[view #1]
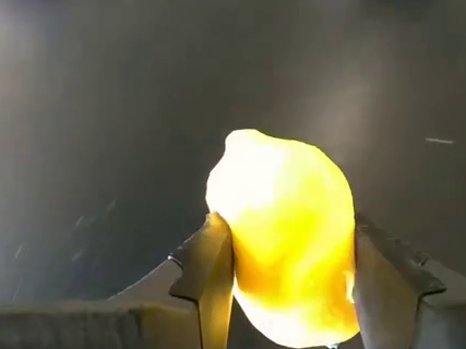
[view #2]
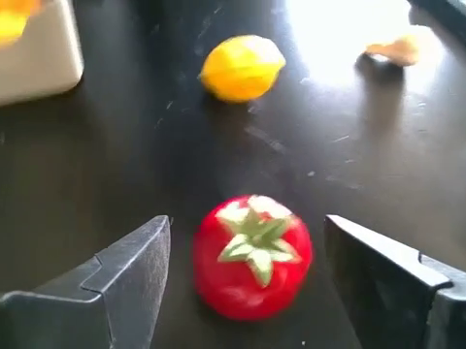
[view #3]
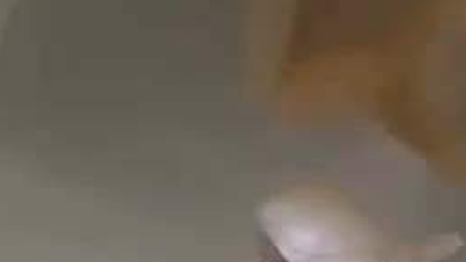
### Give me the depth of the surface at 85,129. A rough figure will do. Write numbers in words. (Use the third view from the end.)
one hundred eighty-eight millimetres

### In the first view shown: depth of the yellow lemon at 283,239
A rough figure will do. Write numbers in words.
eighty-two millimetres

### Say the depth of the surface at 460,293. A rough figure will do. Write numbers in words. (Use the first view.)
fifty-eight millimetres

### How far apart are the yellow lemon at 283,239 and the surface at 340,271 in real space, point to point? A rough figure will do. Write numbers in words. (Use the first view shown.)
seventeen millimetres

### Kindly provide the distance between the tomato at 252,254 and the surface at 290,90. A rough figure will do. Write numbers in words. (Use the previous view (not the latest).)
two hundred six millimetres

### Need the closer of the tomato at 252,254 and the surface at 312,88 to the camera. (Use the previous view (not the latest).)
the tomato at 252,254

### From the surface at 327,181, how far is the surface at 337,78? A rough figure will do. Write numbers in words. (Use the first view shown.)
one hundred sixteen millimetres

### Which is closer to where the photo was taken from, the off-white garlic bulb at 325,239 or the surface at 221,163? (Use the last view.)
the off-white garlic bulb at 325,239

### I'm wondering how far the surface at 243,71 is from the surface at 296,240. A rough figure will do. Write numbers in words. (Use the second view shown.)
one hundred fifty-five millimetres

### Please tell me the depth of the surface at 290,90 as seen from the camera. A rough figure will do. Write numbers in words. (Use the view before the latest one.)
three hundred thirteen millimetres

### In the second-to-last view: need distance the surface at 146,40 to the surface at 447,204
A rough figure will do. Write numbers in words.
three hundred twenty-two millimetres

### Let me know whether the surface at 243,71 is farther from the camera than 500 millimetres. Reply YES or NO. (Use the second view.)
NO

